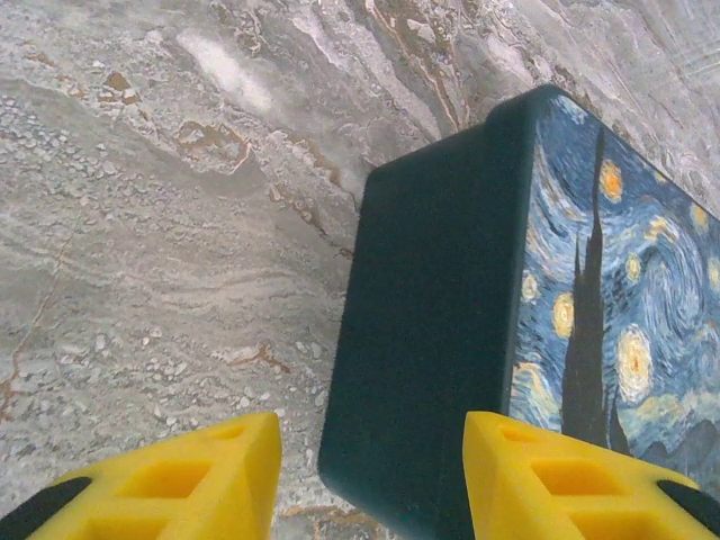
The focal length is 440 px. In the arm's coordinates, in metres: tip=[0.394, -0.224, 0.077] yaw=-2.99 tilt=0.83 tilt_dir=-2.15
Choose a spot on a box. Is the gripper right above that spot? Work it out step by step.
Box: pixel (439, 338)
Spot straight below the gripper: (261, 401)
Error right in the image ≈ 0.026 m
Error up in the image ≈ 0.020 m
Image right, in the arm's axes = (cos(yaw), sin(yaw)) = (cos(-2.99), sin(-2.99)) = (-0.989, -0.151)
Image up, in the arm's axes = (-sin(yaw), cos(yaw)) = (0.151, -0.989)
Move = error right * image right + error up * image up = 0.026 * (-0.989, -0.151) + 0.020 * (0.151, -0.989) = (-0.023, -0.024) m
Target = tip + move = (0.394, -0.224) + (-0.023, -0.024) = (0.371, -0.248) m
Distance to move = sqrt((-0.023)^2 + (-0.024)^2) = 0.033 m
Lined up (within 0.02 m)? 0.033 >= 0.02, so no
